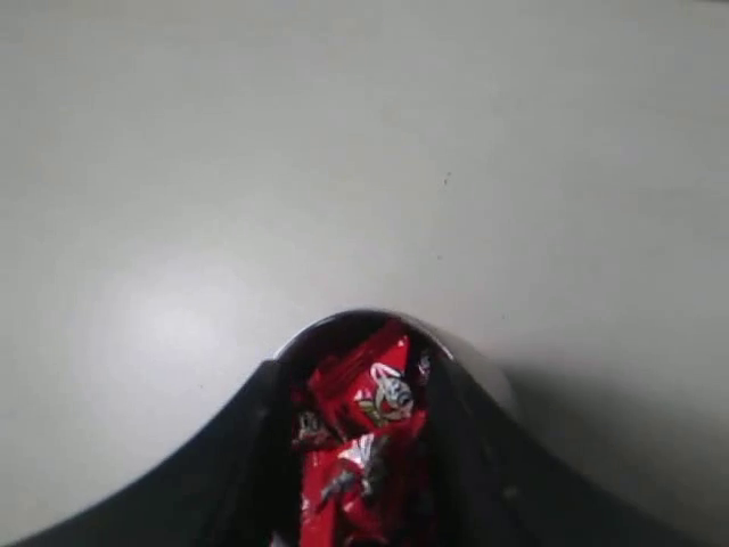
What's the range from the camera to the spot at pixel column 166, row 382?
27.3 centimetres
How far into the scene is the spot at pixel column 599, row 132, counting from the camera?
22.4 centimetres
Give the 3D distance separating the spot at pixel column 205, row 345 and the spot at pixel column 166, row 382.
2.6 centimetres
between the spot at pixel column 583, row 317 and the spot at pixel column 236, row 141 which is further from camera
The spot at pixel column 236, row 141
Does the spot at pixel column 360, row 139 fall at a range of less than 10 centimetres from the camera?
No
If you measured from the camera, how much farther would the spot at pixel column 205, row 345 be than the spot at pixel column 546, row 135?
3.8 centimetres
